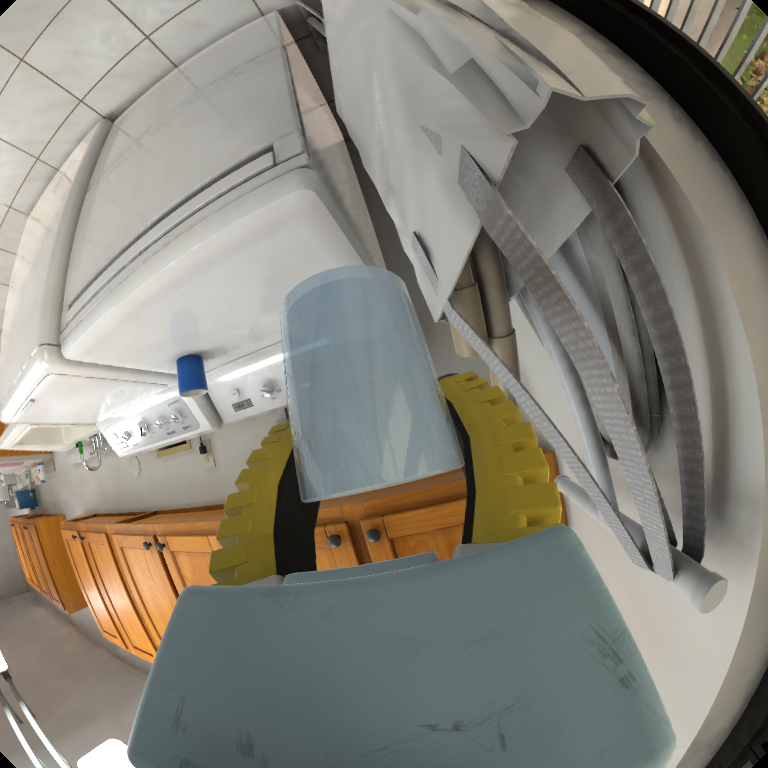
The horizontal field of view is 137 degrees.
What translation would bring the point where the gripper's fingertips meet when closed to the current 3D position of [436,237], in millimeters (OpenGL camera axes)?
(40, 124, -71)

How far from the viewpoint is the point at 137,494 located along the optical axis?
1.246 metres

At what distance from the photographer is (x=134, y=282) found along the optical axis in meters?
0.382

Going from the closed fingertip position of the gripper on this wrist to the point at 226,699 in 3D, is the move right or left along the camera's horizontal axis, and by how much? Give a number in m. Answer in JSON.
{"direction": "left", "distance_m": 0.021}

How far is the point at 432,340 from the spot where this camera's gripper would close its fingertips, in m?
0.872

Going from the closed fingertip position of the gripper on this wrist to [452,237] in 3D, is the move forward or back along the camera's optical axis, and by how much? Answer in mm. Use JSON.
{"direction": "forward", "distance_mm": 40}

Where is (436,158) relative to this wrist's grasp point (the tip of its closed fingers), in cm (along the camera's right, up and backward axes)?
(3.2, 14.5, -0.7)

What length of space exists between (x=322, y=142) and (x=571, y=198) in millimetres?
523

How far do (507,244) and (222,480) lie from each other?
4.234ft

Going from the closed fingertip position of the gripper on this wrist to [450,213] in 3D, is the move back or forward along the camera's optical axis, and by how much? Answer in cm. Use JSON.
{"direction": "forward", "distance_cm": 2.5}

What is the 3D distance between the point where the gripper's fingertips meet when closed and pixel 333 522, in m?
0.647

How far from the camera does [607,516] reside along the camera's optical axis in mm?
193

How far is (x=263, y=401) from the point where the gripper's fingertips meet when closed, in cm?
88.6

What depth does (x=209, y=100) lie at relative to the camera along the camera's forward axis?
401 mm

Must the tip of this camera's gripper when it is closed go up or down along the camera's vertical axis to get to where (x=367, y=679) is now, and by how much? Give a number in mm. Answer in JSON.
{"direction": "down", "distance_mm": 19}

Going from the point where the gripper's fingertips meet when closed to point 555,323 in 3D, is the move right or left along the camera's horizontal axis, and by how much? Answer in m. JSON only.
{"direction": "right", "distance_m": 0.083}

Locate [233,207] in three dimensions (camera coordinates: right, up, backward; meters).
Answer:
(-0.196, 0.230, -0.342)

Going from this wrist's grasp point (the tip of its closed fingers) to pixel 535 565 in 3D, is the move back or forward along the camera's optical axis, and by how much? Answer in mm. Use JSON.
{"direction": "back", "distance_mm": 101}

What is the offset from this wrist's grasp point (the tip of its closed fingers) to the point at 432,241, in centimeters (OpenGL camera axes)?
(4.0, 12.8, -8.8)

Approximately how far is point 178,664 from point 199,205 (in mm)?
498
